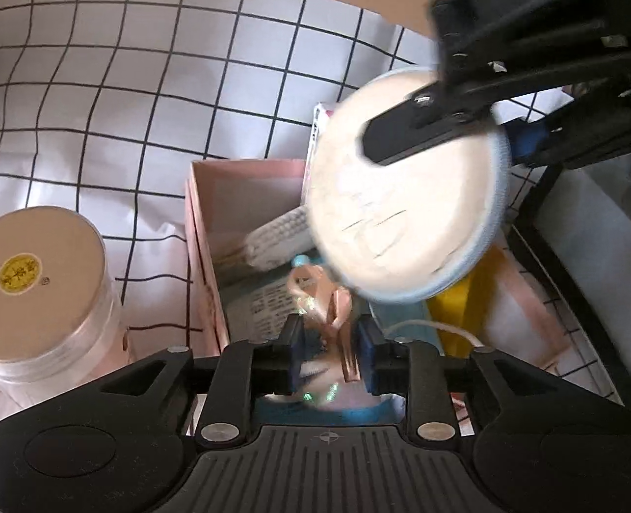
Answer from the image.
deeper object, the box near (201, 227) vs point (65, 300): the box near (201, 227)
